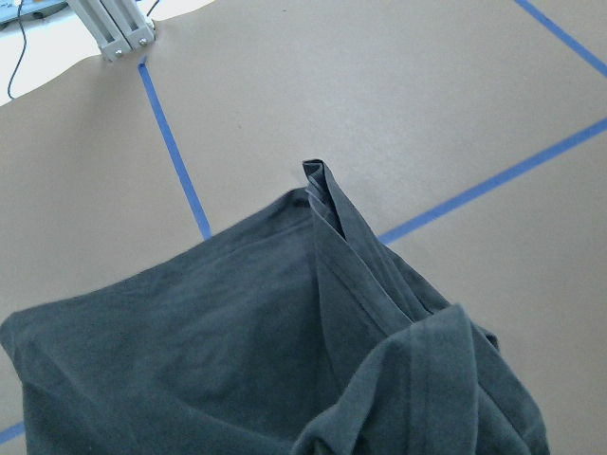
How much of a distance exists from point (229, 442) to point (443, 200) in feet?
0.828

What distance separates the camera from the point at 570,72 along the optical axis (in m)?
0.410

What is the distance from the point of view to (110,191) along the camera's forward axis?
45.6cm

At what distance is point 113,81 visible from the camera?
1.751 feet

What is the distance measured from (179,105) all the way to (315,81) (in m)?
0.155

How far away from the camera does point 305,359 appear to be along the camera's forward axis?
1.037ft

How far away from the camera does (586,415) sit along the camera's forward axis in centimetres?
28.6

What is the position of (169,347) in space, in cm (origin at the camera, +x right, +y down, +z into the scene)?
(-10.8, 9.7, 34.9)

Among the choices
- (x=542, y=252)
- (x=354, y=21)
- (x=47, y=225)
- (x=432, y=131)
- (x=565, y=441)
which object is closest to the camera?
(x=565, y=441)

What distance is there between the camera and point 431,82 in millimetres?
437

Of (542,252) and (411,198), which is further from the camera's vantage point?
(411,198)

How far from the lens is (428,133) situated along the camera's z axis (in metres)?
0.411

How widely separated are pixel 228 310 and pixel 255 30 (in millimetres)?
348

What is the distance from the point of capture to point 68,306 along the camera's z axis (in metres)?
0.384

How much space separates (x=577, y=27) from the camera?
0.432 metres

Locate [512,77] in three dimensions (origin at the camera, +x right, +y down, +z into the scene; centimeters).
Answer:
(20.0, -14.3, 42.1)

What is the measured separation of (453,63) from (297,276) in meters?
0.272

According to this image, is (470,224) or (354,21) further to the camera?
(354,21)

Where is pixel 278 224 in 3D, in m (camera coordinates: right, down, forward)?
(-0.023, -0.002, 0.383)

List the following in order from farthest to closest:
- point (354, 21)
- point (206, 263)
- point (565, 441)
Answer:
1. point (354, 21)
2. point (206, 263)
3. point (565, 441)

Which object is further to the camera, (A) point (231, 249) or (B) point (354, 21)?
(B) point (354, 21)

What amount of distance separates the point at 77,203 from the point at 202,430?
10.99 inches

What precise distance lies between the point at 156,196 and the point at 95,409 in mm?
200
